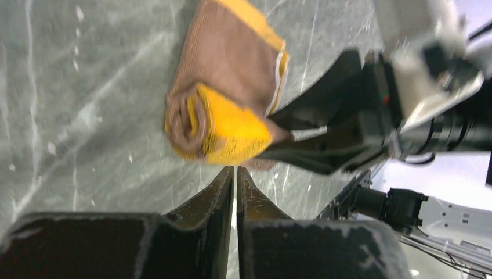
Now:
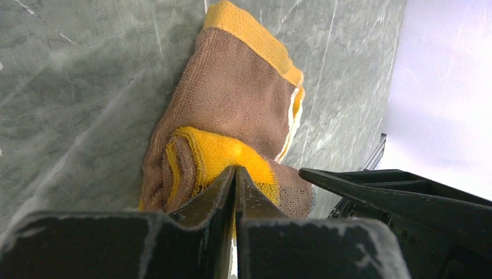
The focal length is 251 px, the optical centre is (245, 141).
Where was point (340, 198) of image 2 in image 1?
[340, 191]
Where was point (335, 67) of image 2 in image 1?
[320, 61]
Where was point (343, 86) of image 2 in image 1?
hidden
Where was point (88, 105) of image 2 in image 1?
[127, 50]
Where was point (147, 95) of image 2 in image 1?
[164, 51]
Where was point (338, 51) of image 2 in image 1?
[323, 48]
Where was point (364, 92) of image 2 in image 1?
hidden
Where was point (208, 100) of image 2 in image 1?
[206, 58]
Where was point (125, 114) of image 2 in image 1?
[149, 61]
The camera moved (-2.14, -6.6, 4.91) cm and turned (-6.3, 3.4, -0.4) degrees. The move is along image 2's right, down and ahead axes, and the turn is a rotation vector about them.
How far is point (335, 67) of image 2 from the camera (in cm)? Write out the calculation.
Same point in image 1: (320, 61)
Lens distortion: small
Without the rotation = (320, 61) rotated by (6.3, -3.4, 0.4) degrees = (307, 31)
Parallax in y = 31 − 67 = -36 px
Pixels from centre = 31 − 141 = -110 px
Depth = (focal length × move down − pixels from centre × move ahead) ÷ parallax = (251 × (-6.6) − (-110) × 4.91) ÷ (-36) = (-1656.6 − (-540.1)) ÷ (-36) = -1116.5 ÷ (-36) = 31.0 cm
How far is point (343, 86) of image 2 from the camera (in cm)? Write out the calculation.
Same point in image 1: hidden, so can't triangulate
Depth by eye ≈ 35.7 cm
